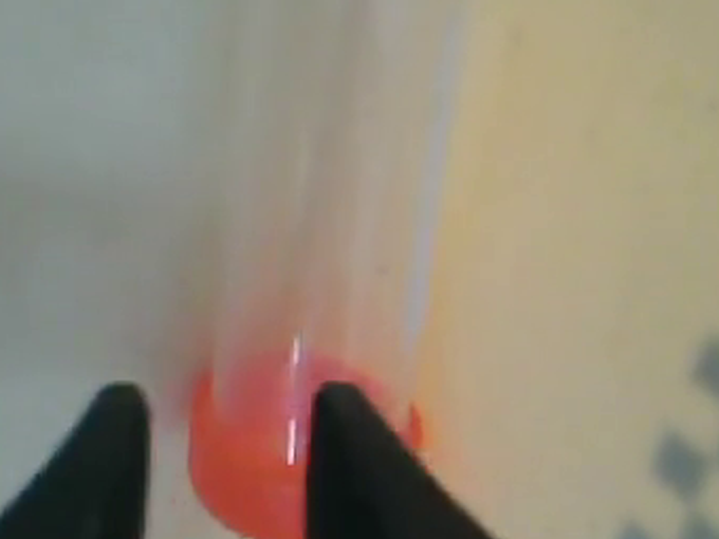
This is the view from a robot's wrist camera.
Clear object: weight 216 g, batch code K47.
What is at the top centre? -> It's a clear, see-through tube-like object.
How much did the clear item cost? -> I can't tell its price from the photo.
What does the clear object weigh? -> 216 g
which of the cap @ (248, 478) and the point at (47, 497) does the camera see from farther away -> cap @ (248, 478)
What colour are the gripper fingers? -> The gripper fingers are black.
